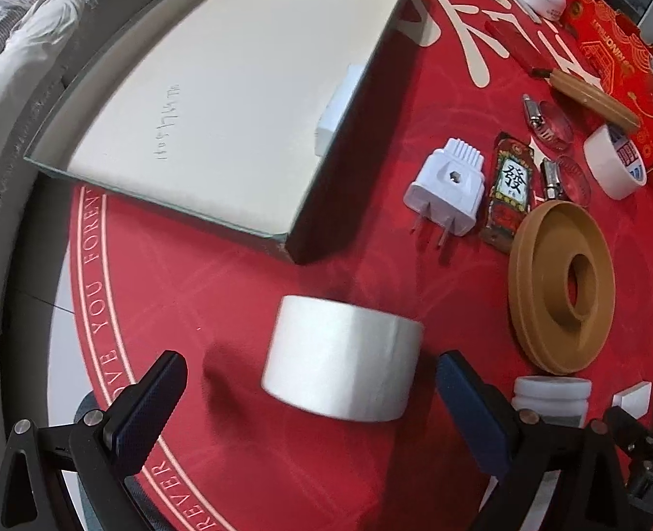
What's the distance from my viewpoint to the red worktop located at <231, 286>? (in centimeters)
12.5 cm.

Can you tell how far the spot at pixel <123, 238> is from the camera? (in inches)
5.2 in.

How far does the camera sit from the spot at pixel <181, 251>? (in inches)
5.1 in.

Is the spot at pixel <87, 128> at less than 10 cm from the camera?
Nope.

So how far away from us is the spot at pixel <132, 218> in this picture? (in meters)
0.134 m.

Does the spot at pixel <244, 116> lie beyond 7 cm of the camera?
Yep.

